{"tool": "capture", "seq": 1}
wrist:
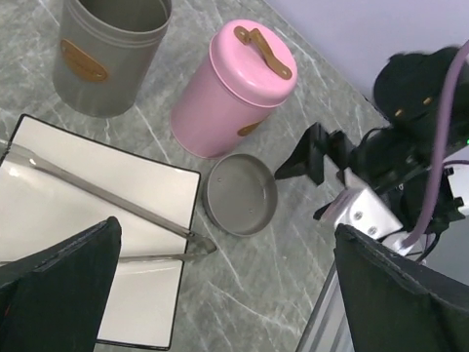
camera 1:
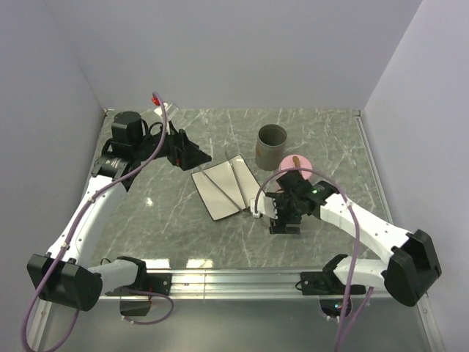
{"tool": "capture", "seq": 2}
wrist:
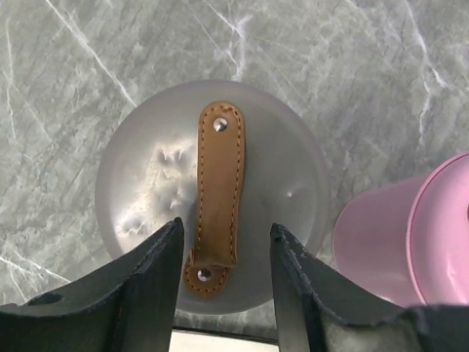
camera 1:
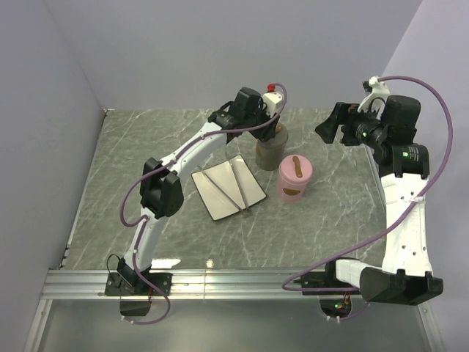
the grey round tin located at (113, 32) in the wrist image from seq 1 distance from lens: 36.3 cm.
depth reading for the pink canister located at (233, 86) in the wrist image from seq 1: 41.3 cm.
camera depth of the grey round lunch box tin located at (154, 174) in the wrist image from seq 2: 16.5 cm.
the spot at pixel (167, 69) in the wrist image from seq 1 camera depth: 57.2 cm.
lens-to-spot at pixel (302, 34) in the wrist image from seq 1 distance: 81.3 cm.
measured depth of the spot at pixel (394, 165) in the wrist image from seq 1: 35.3 cm.
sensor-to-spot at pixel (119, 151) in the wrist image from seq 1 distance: 46.4 cm.
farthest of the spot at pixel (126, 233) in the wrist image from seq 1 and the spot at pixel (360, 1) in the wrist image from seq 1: The spot at pixel (360, 1) in the wrist image from seq 1.
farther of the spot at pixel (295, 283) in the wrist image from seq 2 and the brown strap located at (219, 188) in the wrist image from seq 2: The brown strap located at (219, 188) in the wrist image from seq 2.
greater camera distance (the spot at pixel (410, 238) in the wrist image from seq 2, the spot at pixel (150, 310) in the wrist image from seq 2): The spot at pixel (410, 238) in the wrist image from seq 2.
